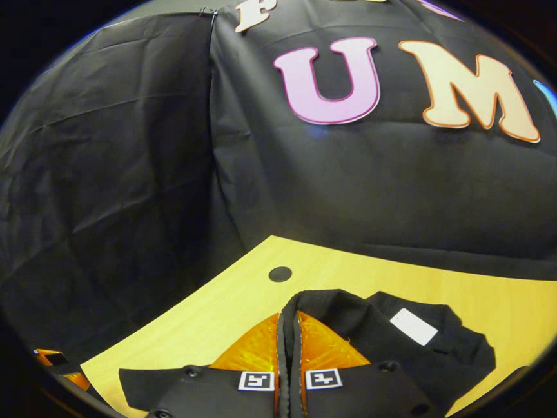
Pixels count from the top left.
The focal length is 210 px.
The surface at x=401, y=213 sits 47.1 centimeters from the camera.
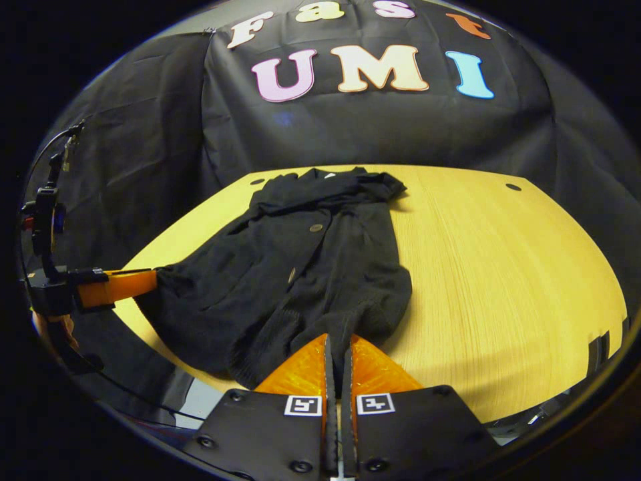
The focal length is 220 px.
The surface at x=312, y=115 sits 75.3 centimeters from the camera.
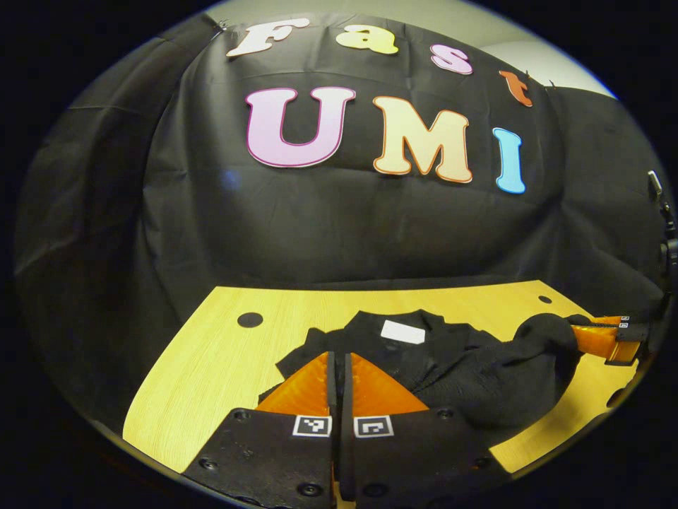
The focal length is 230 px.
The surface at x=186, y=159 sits 50.2 centimeters from the camera.
